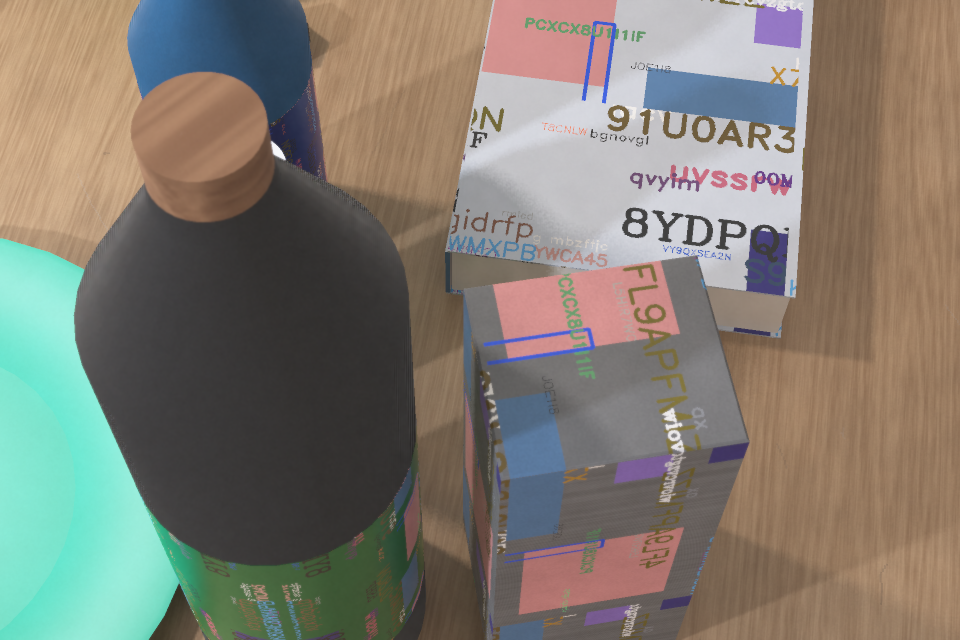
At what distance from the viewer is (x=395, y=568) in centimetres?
51.9

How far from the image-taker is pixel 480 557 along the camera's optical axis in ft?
1.869

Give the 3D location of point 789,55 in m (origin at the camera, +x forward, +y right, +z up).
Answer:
(0.710, 0.139, 0.119)

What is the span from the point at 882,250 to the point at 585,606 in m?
0.242

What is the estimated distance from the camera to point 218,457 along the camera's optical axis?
1.302 feet

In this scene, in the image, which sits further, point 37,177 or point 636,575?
point 37,177

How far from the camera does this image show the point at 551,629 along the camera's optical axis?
22.52 inches

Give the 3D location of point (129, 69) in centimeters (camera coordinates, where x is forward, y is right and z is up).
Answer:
(74.7, -16.6, 11.8)

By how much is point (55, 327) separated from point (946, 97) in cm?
42.0

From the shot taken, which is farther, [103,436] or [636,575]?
[103,436]

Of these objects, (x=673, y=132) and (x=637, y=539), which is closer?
(x=637, y=539)

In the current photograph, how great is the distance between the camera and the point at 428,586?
0.623 metres

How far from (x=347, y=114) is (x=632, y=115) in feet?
0.444

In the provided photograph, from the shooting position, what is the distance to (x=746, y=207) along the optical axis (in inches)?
26.37

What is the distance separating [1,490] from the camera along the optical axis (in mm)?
637

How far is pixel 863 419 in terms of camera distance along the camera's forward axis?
0.661 meters

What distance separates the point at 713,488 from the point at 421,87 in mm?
324
